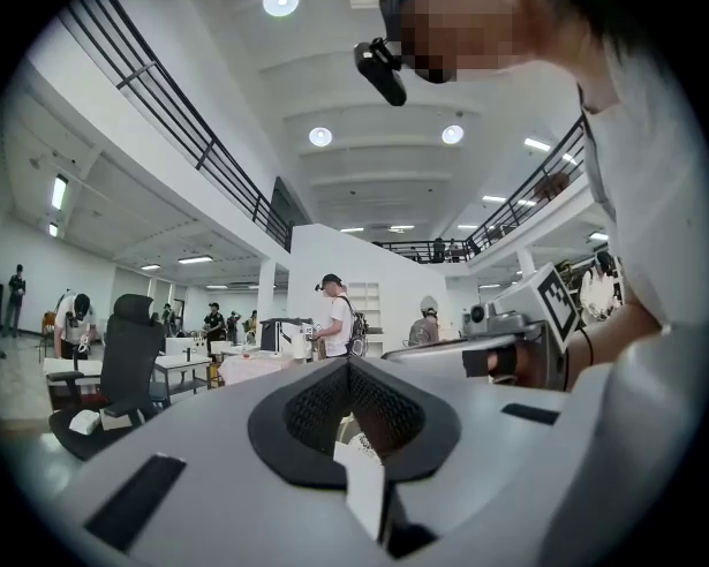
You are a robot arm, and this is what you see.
* **the spot at pixel (289, 212) camera depth (feet):** 18
* **the spot at pixel (203, 247) z-depth (feet):** 9
* **viewer distance to the spot at pixel (265, 167) (feet):** 11
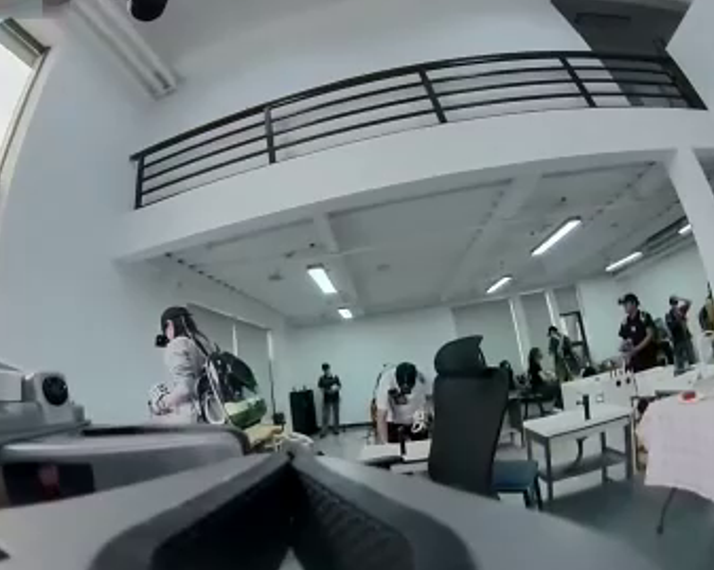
* **the spot at pixel (541, 393) camera depth (feet):** 16
* **the spot at pixel (37, 202) z-depth (feet):** 5
* **viewer distance to the spot at pixel (117, 327) (feet):** 7
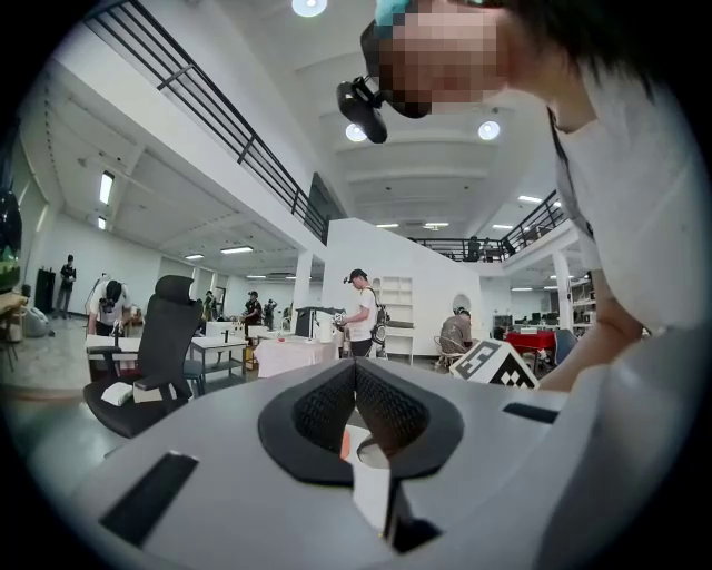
* **the spot at pixel (325, 166) camera depth (feet):** 13
* **the spot at pixel (243, 251) z-depth (feet):** 11
* **viewer distance to the spot at pixel (484, 154) (feet):** 11
